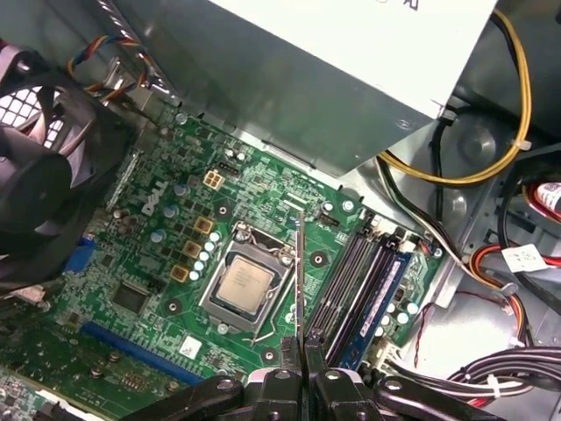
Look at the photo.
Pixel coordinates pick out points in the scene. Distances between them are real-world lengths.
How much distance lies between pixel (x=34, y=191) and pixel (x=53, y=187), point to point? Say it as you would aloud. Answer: One centimetre
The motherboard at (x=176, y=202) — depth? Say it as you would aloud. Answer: Twenty-four centimetres
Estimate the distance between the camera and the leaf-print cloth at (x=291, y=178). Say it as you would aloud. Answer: Leaf-print cloth not found
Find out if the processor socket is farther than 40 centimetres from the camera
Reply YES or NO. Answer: NO
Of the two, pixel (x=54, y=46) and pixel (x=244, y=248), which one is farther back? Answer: Pixel (x=244, y=248)
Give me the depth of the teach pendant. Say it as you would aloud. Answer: Can't see any teach pendant
